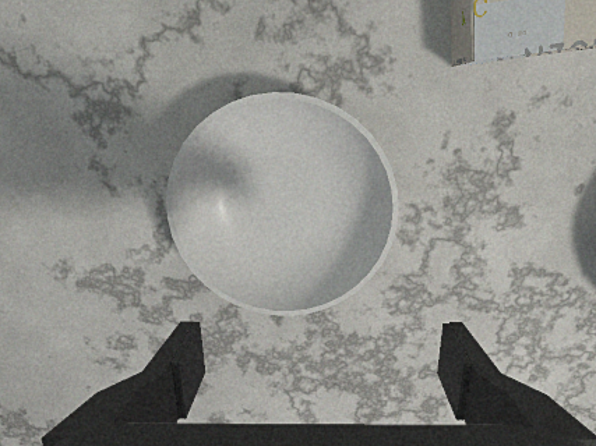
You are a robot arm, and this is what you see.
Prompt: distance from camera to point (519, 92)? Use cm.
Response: 20cm.

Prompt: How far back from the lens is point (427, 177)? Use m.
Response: 0.22m.

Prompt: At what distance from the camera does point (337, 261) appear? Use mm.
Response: 223mm.

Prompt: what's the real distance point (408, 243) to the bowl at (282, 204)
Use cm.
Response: 8cm.

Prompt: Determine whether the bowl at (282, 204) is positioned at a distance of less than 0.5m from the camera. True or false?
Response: True.

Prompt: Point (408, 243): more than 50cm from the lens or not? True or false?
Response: False.

